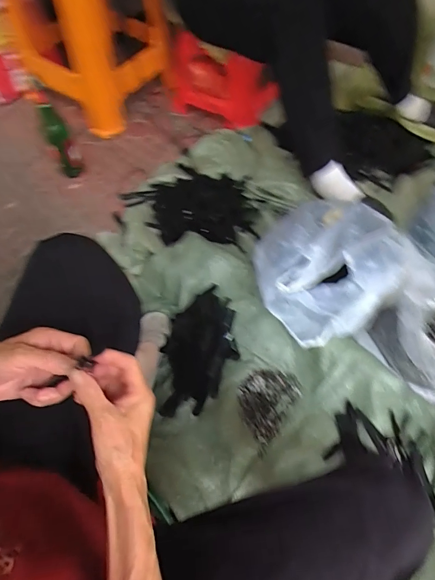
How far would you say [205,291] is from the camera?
0.874m

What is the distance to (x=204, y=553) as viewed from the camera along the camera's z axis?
369mm

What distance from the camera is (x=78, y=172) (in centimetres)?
106.3

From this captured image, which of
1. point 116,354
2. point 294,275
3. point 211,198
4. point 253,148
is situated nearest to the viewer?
point 116,354

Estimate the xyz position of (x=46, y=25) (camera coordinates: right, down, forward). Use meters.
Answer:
(-0.454, -0.703, 1.005)

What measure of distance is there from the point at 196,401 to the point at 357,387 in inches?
12.84

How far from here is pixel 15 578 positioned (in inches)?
10.12

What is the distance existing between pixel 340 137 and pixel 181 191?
55.6cm

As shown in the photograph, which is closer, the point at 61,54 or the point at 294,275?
the point at 294,275

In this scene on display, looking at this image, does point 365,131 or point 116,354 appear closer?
point 116,354

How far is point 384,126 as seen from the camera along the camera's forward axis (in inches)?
44.30

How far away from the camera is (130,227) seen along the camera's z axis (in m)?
0.964

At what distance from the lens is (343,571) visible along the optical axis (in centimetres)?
32.0

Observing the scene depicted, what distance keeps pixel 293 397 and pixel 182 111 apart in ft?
3.179

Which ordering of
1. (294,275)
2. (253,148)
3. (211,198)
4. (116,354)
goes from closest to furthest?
(116,354) → (294,275) → (211,198) → (253,148)

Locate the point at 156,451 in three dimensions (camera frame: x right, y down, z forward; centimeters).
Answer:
(-11.8, 31.1, 72.8)

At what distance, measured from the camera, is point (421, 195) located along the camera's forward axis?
95.6 cm

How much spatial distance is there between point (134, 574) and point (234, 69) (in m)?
1.143

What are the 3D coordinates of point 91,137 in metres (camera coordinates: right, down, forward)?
(-0.390, -0.472, 1.169)

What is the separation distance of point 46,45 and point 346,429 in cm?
122.6

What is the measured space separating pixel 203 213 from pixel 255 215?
0.142 m

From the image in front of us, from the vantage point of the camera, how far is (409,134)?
1.122 metres

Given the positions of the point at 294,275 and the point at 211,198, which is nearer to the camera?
the point at 294,275
